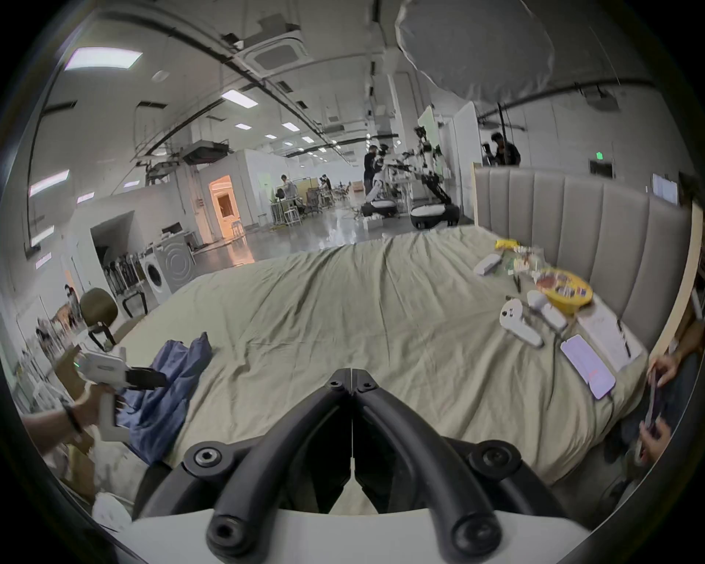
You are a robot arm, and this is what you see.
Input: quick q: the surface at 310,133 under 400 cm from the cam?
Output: No.
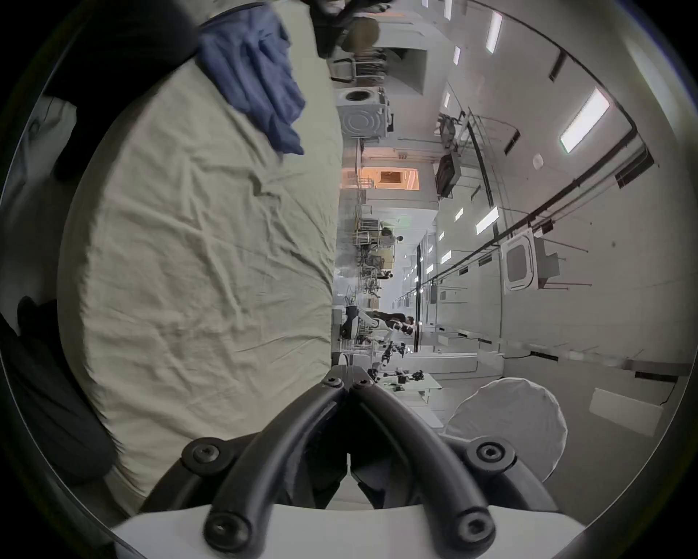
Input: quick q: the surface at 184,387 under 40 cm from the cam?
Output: Yes.
